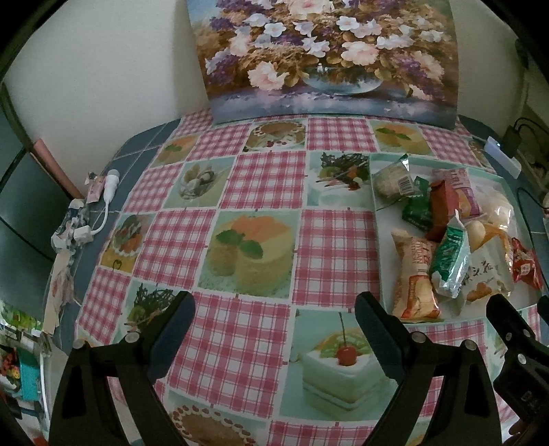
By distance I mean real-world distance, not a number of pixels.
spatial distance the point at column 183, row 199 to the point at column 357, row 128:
35 cm
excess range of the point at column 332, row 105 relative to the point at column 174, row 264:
11 cm
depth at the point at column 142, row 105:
51 cm
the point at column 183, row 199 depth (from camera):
33 cm
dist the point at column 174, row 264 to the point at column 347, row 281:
22 cm
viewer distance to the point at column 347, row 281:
21 cm
